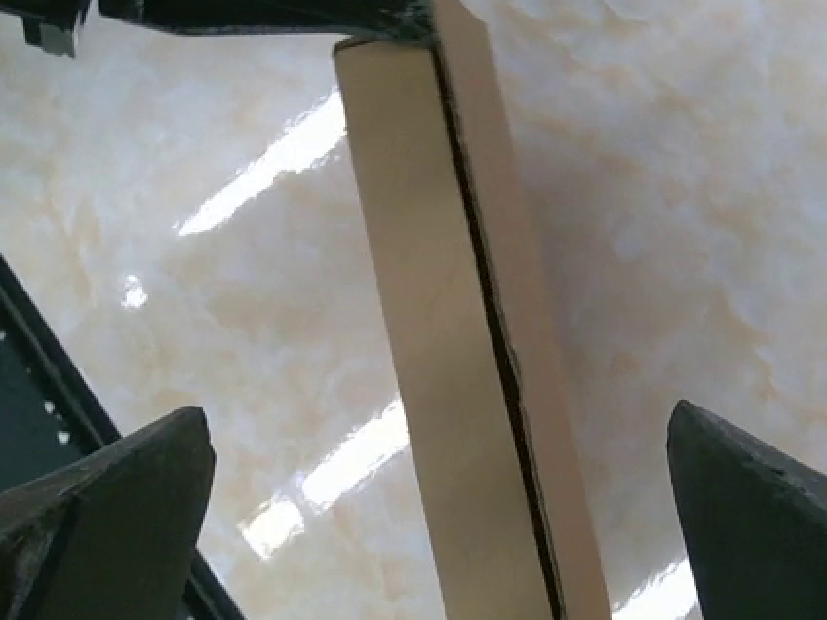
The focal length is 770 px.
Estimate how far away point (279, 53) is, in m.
0.370
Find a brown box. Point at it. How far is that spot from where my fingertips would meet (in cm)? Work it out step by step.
Where the fingertips would meet: pixel (441, 424), depth ≈ 14.9 cm
Brown box: pixel (453, 244), depth ≈ 21.4 cm
Forward = object depth - fingertip depth = 21.4 - 14.9 = 6.5 cm
Right of the fingertips ≈ 0.2 cm
Down from the fingertips ≈ -4.1 cm
Distance = sqrt(forward^2 + right^2 + down^2) = sqrt(6.5^2 + 0.2^2 + (-4.1)^2) = 7.7 cm
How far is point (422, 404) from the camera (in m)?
0.215
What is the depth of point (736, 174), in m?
0.335
